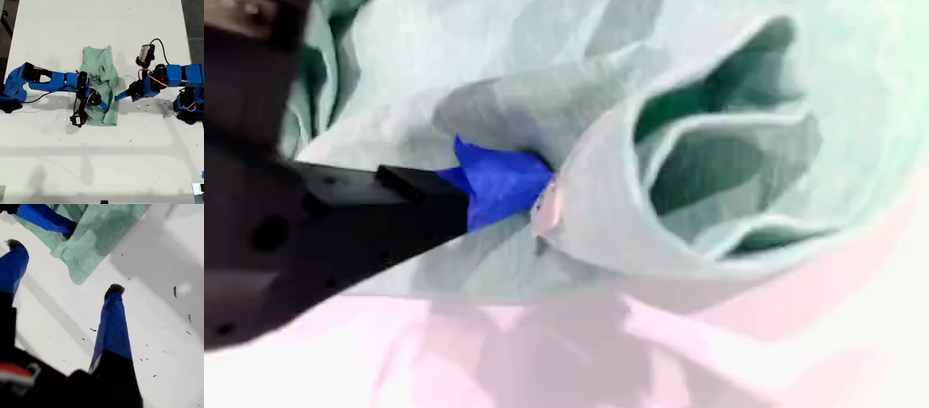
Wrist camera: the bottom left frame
The tshirt located at column 95, row 233 and the surface at column 80, row 301 sit about 0.098 m from each other.
Measured point to point, the surface at column 36, row 349 and the surface at column 146, row 335 are 0.255 m apart.
The camera sees the tshirt located at column 95, row 233 at a depth of 0.207 m.
Between the surface at column 183, row 246 and the surface at column 36, row 349, the one more in the foreground is the surface at column 183, row 246.
Of the surface at column 80, row 301 and the surface at column 199, row 378, the camera is closer to the surface at column 199, row 378.
The camera is separated from the surface at column 194, row 368 by 0.217 m.
